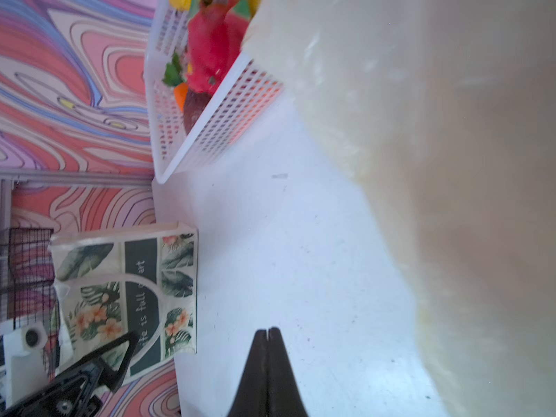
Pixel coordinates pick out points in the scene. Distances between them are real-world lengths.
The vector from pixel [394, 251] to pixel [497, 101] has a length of 4.9 in.
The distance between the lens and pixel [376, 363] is 9.2 in.
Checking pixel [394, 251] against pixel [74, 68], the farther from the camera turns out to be pixel [74, 68].
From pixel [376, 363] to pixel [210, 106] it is 11.8 in.
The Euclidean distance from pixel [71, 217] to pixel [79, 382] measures 25.7 in.
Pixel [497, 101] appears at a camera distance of 6.5 in.
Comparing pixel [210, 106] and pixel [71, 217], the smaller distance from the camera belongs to pixel [210, 106].
